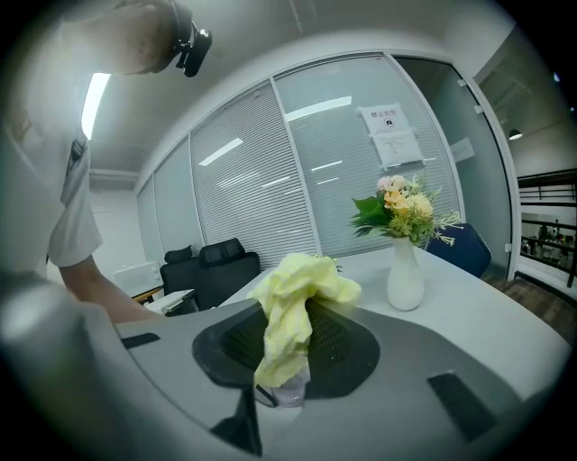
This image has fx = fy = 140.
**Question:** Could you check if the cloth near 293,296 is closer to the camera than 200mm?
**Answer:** Yes.

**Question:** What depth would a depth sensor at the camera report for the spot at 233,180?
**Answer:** 1081mm.

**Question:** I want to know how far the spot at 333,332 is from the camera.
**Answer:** 69mm.

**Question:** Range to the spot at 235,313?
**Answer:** 68mm.

